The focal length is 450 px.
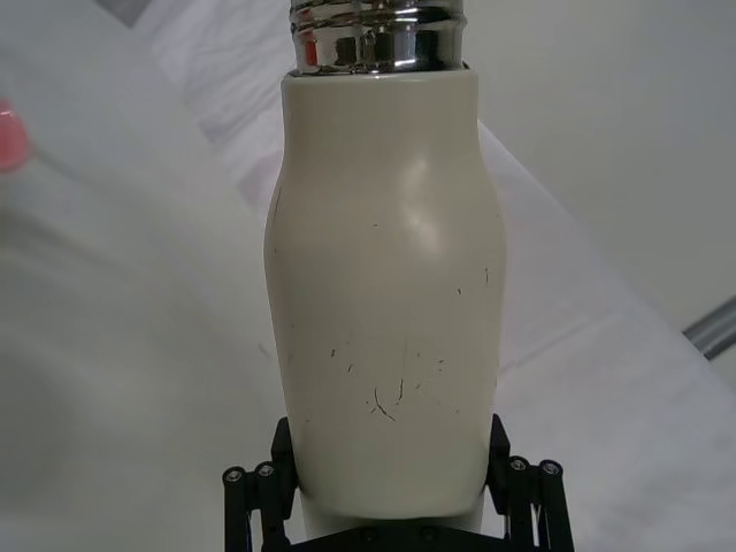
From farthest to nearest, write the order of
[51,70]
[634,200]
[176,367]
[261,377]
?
[634,200] → [51,70] → [261,377] → [176,367]

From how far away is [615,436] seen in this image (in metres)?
0.48

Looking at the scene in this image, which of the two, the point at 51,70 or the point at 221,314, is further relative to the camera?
the point at 51,70

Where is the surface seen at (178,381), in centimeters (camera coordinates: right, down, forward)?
(-12.1, 6.1, 28.1)

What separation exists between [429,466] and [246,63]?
74.4cm

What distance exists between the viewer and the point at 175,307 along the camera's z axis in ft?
1.09

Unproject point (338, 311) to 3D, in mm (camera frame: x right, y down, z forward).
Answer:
(-8, 7, 111)

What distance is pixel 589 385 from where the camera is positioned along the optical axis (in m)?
0.50

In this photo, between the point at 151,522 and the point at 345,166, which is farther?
the point at 151,522

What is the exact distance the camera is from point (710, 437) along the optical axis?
0.46 metres

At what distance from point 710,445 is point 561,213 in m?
0.28

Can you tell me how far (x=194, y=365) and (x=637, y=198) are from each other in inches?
24.91

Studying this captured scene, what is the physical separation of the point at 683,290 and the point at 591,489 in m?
0.35

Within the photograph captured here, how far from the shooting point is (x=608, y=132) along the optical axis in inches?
25.00

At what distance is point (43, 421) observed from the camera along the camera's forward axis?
0.635 ft

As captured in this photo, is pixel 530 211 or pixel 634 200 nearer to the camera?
pixel 530 211

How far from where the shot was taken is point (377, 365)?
0.12 m

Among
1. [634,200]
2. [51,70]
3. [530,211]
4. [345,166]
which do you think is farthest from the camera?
[634,200]

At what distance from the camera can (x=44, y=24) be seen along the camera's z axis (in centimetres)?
51.2

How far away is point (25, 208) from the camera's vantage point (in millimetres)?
277

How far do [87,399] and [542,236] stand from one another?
0.48 meters

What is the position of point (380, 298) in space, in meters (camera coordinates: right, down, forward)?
(0.002, 0.004, 0.108)

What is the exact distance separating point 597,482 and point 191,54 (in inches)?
33.92
